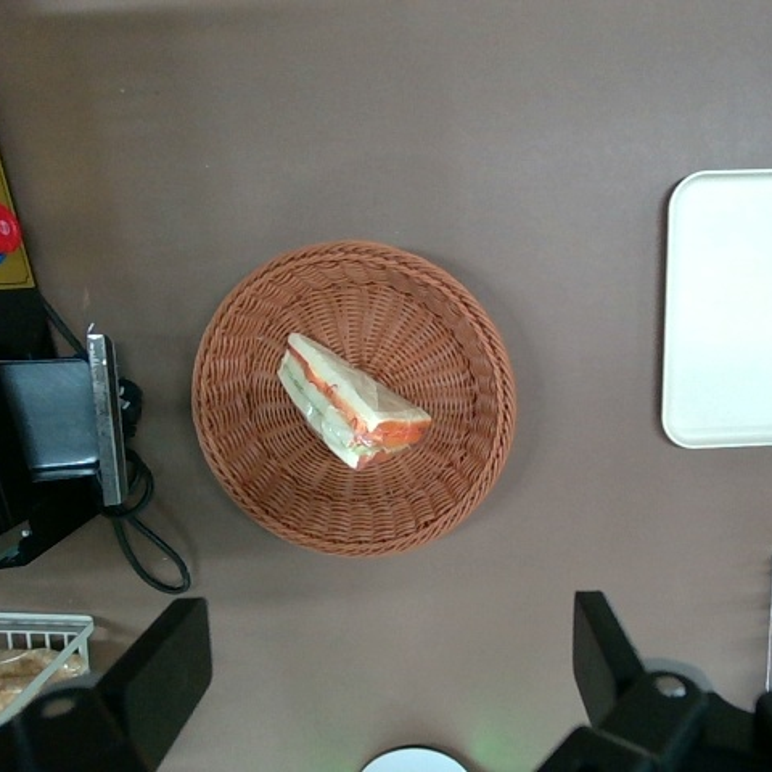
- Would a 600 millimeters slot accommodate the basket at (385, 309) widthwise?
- yes
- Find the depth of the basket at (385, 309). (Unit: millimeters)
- 586 millimeters
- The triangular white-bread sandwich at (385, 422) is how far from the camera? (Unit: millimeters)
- 497 millimeters
